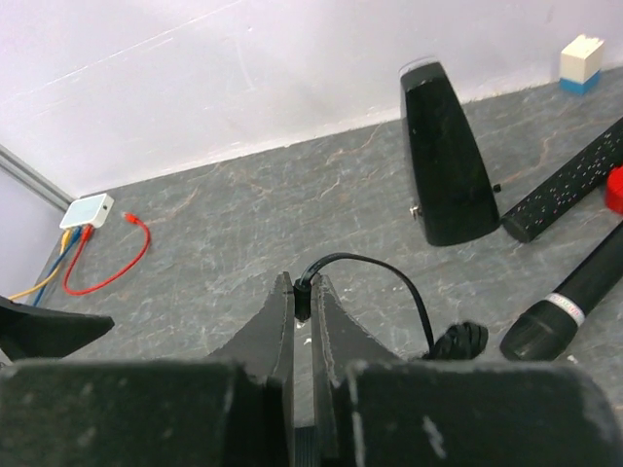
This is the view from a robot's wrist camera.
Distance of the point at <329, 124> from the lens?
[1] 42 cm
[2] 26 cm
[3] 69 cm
[3]
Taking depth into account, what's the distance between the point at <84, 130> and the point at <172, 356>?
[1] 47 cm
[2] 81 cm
[1]
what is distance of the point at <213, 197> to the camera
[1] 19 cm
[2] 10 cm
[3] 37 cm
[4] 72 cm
[4]
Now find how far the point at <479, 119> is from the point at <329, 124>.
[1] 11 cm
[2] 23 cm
[2]
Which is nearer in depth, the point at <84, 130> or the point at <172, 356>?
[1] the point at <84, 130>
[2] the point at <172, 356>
[2]
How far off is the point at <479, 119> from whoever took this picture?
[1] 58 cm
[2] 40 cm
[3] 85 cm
[1]
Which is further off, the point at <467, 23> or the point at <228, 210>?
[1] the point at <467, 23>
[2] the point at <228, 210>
[2]
